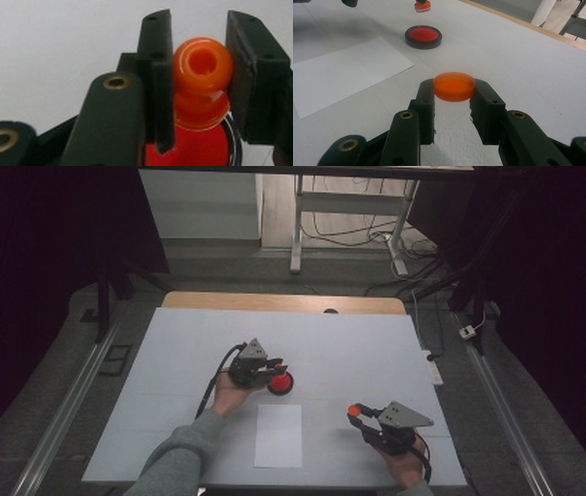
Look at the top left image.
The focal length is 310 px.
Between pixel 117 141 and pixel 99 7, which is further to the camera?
pixel 99 7

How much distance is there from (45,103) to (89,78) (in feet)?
0.095

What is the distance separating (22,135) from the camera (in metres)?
0.064

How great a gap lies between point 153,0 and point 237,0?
0.065m

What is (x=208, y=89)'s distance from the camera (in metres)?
0.095

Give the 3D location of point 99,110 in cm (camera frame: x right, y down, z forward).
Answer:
(-1.0, 0.6, 6.7)

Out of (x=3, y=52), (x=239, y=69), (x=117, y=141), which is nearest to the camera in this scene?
(x=117, y=141)

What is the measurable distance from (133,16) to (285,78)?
0.518 ft

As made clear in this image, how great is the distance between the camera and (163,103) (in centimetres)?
8.1

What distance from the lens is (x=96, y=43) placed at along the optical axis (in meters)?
0.207

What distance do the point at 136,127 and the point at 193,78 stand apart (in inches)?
1.51

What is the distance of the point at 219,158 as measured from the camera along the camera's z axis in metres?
0.150

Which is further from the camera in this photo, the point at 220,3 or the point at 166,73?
the point at 220,3

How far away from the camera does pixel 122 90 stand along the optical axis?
0.073m

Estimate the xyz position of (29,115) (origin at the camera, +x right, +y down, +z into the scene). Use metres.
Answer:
(-0.064, 0.017, 0.179)

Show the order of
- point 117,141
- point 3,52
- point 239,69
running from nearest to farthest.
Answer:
point 117,141 < point 239,69 < point 3,52

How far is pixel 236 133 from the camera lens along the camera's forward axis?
157 mm

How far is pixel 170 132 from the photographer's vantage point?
3.30 inches

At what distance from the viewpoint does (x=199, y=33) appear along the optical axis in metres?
0.212

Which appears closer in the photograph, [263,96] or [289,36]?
[263,96]

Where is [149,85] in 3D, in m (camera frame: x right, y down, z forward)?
(0.001, 0.000, 0.079)

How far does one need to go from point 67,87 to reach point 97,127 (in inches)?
5.19

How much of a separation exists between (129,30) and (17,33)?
0.073 m
